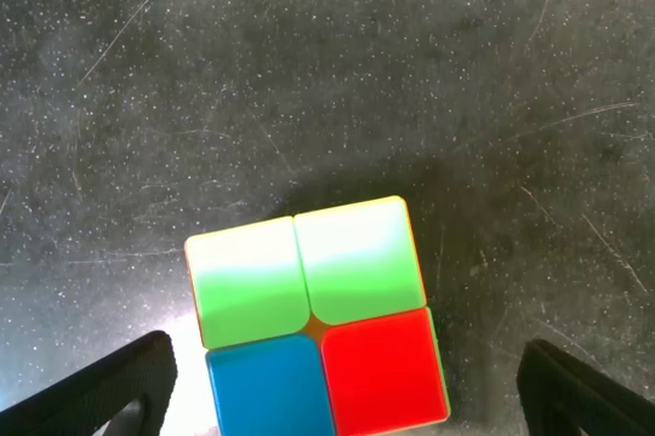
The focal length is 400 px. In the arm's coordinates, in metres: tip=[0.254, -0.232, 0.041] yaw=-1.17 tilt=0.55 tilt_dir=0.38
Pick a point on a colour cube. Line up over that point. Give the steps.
Colour cube: pixel (315, 321)
Where the gripper would land: (348, 343)
Offset right in the picture ~ -0.007 m
Offset up in the picture ~ 0.009 m
Picture right, in the arm's axes = (cos(yaw), sin(yaw)) = (cos(-1.17), sin(-1.17)) = (0.390, -0.921)
Picture up, in the arm's axes = (-sin(yaw), cos(yaw)) = (0.921, 0.390)
Move = offset right * picture right + offset up * picture up = -0.007 * (0.390, -0.921) + 0.009 * (0.921, 0.390) = (0.006, 0.010) m
New position = tip + move = (0.254, -0.232) + (0.006, 0.010) = (0.260, -0.222) m
Length of the move = sqrt(0.006**2 + 0.010**2) = 0.012 m
Lined up to begin with (within 0.02 m)? 0.012 < 0.02, so yes
